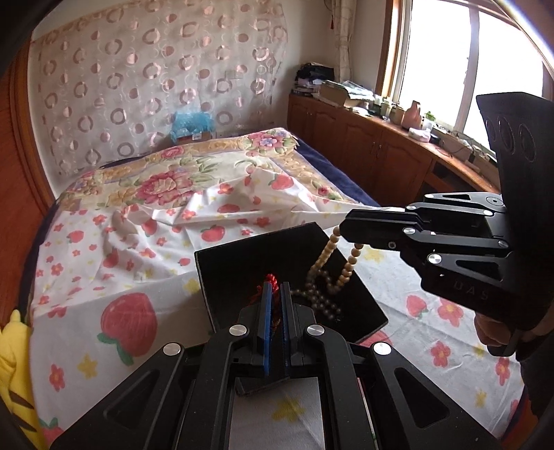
The box at column 242, row 270 sits 21.1cm from the camera.
The camera's distance to point column 236, row 126 comes out to 178.1cm.
In this image, the depth of point column 414, row 234 is roughly 10.1cm.
As the crow flies, the box at column 242, row 270 to point column 454, row 248 is 18.3cm.
Along the camera's viewing axis, point column 257, row 144 is 116.6cm out.
From the camera's viewpoint, the farther of point column 454, row 248 and point column 213, row 106 is point column 213, row 106.
Looking at point column 210, row 150 and point column 311, row 390, the camera sits closer to point column 311, row 390.
From point column 210, row 150 to point column 311, row 390 it is 117.7cm.
